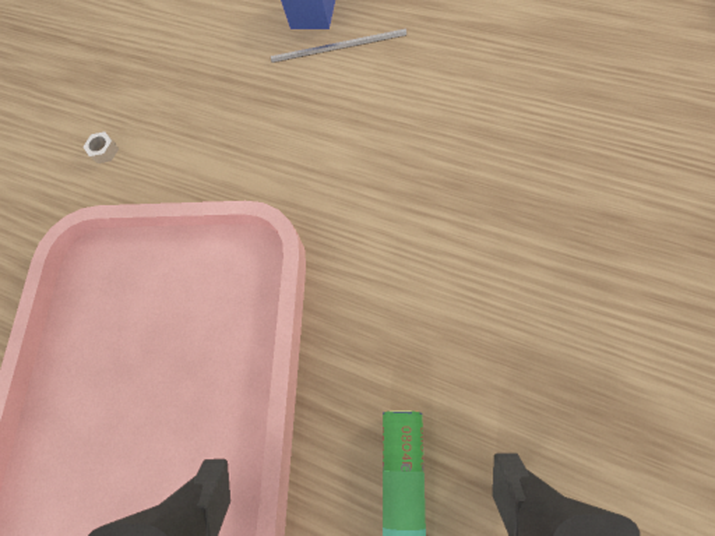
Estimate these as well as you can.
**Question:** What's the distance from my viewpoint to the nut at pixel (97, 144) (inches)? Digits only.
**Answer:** 9.9

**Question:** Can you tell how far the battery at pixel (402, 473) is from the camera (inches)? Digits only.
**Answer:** 6.6

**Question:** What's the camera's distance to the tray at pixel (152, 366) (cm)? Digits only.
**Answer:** 20.4

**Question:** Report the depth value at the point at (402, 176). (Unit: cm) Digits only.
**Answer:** 22.2

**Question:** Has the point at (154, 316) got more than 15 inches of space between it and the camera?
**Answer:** no

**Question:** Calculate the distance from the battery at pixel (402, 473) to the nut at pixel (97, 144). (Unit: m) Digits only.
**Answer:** 0.212

